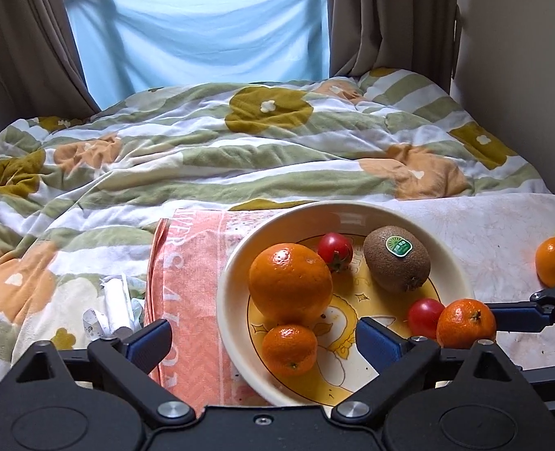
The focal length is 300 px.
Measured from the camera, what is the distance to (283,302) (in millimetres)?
194

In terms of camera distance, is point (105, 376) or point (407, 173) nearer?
point (105, 376)

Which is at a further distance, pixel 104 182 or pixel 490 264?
pixel 104 182

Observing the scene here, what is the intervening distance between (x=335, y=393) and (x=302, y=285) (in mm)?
80

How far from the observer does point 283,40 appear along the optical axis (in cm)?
125.0

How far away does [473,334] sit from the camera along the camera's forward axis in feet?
0.440

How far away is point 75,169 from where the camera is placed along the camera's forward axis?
0.739 metres

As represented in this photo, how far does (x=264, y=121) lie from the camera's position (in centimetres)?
86.1

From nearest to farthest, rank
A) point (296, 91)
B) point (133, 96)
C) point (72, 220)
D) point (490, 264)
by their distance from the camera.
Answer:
1. point (490, 264)
2. point (72, 220)
3. point (296, 91)
4. point (133, 96)

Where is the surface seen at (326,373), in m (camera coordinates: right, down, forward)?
(0.035, 0.103, 0.195)

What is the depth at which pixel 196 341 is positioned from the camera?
222 millimetres

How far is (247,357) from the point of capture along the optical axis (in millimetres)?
187

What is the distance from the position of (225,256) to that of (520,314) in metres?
0.249

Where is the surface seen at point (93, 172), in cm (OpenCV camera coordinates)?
(-51.5, -16.0, 74.2)

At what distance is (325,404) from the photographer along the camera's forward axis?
17.5 centimetres

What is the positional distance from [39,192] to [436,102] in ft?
4.357

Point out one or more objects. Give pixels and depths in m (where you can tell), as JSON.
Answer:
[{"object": "loose mandarin", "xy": [554, 262]}, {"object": "rumpled floral quilt", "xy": [227, 145], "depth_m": 0.748}, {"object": "small mandarin", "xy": [289, 349], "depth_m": 0.177}, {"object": "pink towel", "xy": [191, 280], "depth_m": 0.265}, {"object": "kiwi", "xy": [397, 258], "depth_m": 0.222}, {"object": "cream bowl", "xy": [236, 264], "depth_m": 0.235}]

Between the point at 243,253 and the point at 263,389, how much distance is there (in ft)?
0.373
